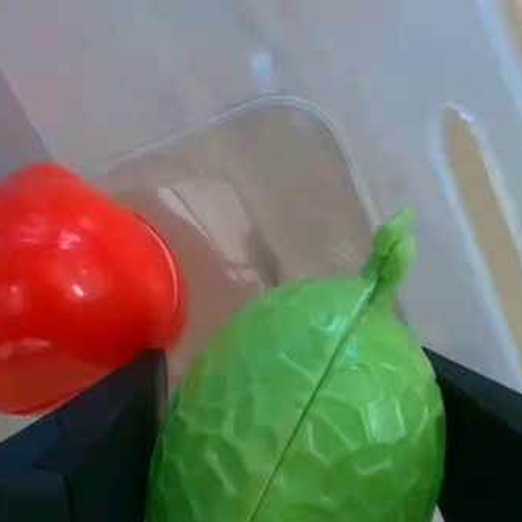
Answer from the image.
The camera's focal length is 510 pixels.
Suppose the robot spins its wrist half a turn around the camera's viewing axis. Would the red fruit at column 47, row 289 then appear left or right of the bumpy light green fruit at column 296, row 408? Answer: right
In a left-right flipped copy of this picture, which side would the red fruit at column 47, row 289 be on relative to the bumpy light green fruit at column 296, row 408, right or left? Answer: right
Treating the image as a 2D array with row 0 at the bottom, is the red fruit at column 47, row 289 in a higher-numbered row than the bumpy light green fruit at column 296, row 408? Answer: yes
